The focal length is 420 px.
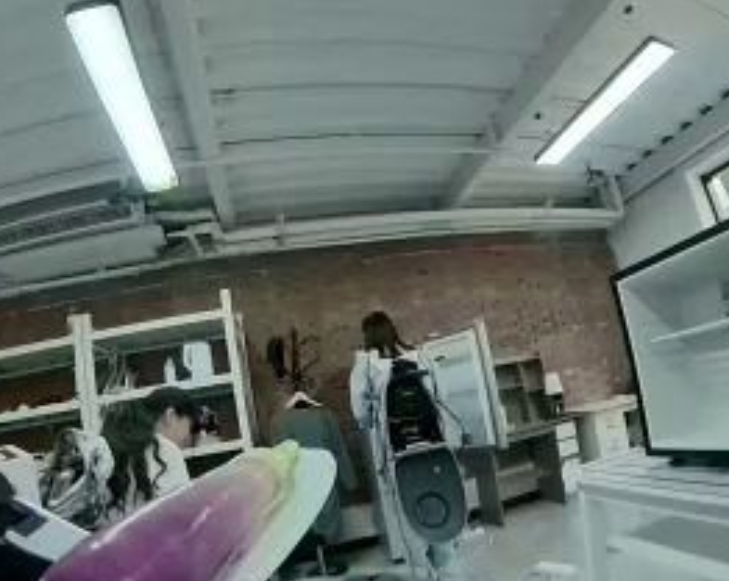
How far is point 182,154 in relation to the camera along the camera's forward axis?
2695 mm

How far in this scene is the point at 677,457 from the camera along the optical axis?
778mm

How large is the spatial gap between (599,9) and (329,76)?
1.466 meters

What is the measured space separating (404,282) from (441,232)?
55.9 cm

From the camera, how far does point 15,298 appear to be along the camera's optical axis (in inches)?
121.97

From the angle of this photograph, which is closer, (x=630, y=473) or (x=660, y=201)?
(x=630, y=473)

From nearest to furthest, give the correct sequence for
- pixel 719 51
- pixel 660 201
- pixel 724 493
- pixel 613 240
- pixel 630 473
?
pixel 724 493 < pixel 630 473 < pixel 719 51 < pixel 660 201 < pixel 613 240

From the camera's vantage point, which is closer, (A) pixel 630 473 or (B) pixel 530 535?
(A) pixel 630 473

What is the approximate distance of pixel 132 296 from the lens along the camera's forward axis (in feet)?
10.724

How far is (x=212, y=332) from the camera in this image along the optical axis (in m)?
2.905

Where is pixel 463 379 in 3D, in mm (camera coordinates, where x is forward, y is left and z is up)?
(2617, -635, -560)

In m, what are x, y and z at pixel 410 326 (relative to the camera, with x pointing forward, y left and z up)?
(3.603, -0.392, -0.304)

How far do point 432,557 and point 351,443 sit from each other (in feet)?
4.251

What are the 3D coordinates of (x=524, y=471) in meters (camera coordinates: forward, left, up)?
(3.286, -1.404, -1.538)

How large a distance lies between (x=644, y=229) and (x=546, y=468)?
8.634ft

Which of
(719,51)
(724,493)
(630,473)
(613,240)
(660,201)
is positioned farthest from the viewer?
(613,240)

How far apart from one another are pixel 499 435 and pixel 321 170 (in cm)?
230.8

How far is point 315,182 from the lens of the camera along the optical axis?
3.402 metres

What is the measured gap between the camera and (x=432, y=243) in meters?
3.910

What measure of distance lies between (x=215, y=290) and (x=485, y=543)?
2.841 metres

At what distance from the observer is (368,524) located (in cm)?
282.6

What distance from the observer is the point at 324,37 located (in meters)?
2.112

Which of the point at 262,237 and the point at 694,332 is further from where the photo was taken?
the point at 262,237
